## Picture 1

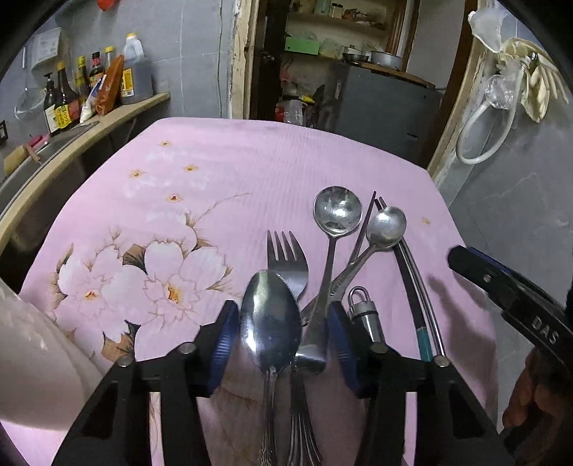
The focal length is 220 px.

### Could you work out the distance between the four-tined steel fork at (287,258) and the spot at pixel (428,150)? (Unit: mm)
815 mm

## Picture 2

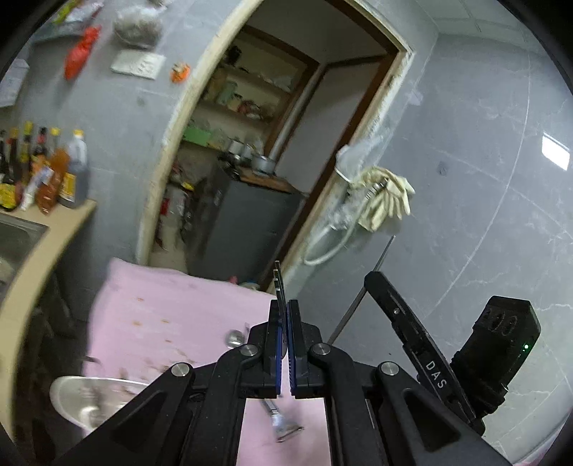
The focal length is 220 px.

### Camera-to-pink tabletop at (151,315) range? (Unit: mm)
388 mm

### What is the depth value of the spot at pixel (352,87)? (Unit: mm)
1150 mm

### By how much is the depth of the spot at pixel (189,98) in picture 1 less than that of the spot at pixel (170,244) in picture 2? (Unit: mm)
1164 mm

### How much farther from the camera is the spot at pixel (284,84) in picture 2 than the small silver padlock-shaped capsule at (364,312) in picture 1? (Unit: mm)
1465 mm

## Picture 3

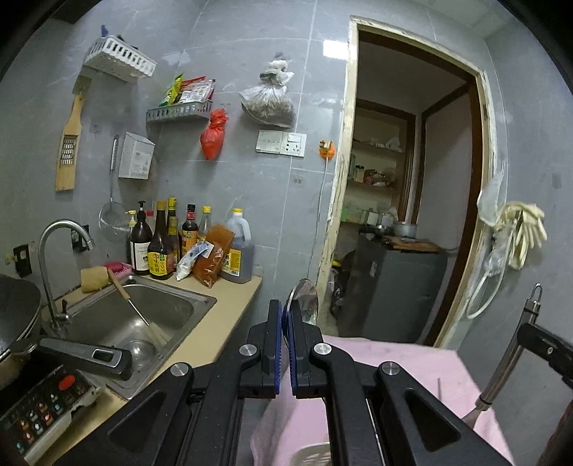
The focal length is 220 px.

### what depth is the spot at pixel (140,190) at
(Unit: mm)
722 mm

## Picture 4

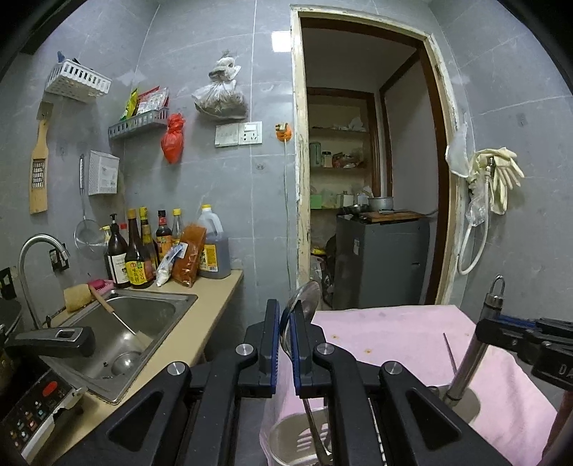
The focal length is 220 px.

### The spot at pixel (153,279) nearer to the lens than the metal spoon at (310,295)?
no

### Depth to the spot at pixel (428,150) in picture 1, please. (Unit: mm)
632 mm

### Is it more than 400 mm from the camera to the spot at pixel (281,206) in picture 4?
yes

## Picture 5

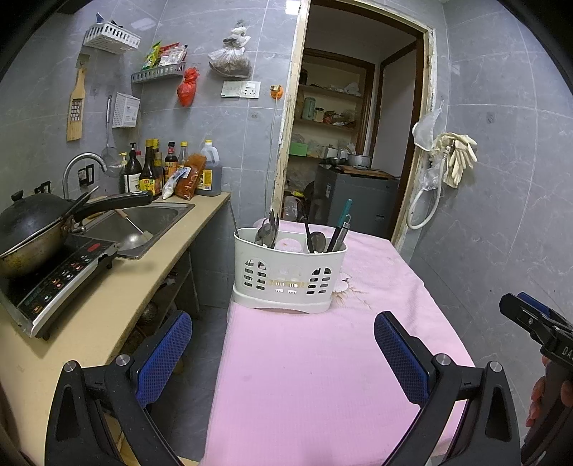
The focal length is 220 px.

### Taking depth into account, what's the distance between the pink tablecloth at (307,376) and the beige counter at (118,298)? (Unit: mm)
357 mm

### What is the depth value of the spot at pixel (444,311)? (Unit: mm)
807 mm

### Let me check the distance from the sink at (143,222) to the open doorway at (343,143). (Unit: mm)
2036 mm

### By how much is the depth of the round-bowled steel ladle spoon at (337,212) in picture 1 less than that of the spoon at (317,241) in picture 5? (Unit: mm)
210 mm

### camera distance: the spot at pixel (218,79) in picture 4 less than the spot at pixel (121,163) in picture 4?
yes

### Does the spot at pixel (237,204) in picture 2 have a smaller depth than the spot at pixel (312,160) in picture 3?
no

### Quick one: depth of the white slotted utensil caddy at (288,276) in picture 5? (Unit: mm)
348 mm

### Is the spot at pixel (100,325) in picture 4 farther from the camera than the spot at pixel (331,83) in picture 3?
no

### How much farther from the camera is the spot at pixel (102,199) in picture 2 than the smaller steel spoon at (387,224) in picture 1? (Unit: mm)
412 mm

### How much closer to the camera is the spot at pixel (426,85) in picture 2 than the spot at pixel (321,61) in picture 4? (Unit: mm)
791 mm

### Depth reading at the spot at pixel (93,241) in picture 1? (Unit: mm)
144 mm

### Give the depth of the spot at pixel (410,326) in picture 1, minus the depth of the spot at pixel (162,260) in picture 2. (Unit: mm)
-1452 mm

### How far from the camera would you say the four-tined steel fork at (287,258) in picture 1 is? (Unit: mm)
152 mm

